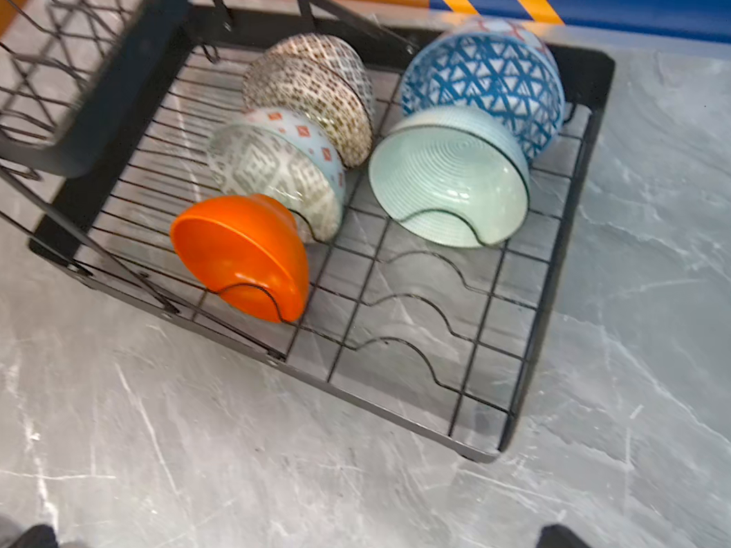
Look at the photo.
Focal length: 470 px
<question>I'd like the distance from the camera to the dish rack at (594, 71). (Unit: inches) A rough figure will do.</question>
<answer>15 in.</answer>
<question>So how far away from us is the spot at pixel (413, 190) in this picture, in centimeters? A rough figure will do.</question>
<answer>38 cm.</answer>
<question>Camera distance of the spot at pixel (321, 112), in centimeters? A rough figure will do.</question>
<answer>34 cm.</answer>
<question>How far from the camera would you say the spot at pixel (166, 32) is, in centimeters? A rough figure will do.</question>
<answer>19 cm.</answer>
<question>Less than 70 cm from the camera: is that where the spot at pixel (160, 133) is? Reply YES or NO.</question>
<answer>YES.</answer>
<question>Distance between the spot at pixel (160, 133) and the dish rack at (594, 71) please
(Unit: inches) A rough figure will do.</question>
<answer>16 in.</answer>
